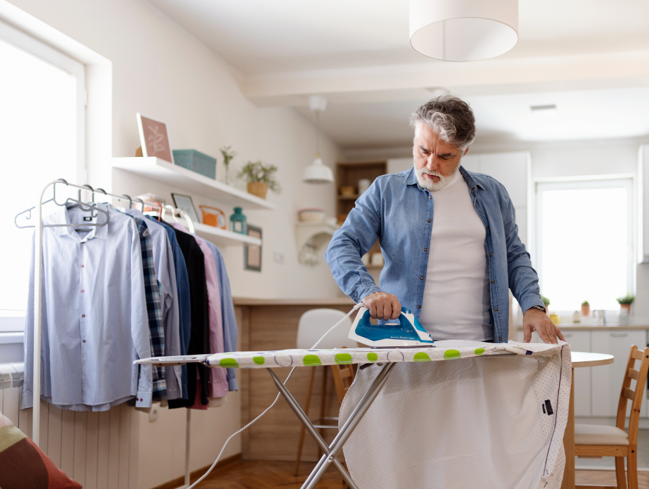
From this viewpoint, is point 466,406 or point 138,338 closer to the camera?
point 466,406

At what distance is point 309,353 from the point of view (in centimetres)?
114

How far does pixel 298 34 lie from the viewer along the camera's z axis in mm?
3482

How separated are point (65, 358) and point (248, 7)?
193 cm

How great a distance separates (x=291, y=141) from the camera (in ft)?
16.2

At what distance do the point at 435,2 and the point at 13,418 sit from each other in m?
1.99

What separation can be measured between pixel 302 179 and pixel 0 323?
2.99 meters

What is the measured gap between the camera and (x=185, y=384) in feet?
7.75

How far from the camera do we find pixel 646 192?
5105mm

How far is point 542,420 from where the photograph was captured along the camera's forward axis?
4.60ft

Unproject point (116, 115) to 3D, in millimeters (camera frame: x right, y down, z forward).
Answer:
(-915, -567, 2803)

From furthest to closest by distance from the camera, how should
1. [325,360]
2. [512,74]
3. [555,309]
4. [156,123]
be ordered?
[555,309], [512,74], [156,123], [325,360]

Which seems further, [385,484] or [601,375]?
[601,375]

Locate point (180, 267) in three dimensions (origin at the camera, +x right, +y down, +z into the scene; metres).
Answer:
(-0.56, 0.09, 2.45)

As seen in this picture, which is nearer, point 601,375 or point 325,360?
point 325,360

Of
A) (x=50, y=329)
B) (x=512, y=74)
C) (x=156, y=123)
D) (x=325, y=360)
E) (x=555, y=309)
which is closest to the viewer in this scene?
(x=325, y=360)

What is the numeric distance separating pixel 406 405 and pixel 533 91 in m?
3.01

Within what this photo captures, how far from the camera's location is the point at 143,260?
7.60 ft

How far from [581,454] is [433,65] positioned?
2.45 metres

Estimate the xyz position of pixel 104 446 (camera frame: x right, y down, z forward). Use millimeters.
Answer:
(-848, 780, 2459)

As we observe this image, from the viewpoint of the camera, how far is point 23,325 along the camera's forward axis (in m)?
2.31

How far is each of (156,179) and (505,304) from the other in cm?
196

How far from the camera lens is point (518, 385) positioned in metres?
1.44
